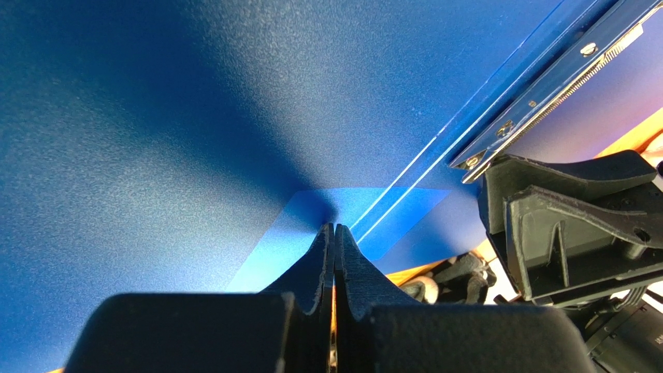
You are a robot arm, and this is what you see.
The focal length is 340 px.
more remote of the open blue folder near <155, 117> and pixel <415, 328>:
The open blue folder near <155, 117>.
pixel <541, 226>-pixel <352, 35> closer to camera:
Pixel <352, 35>.
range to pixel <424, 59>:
9.6 centimetres.
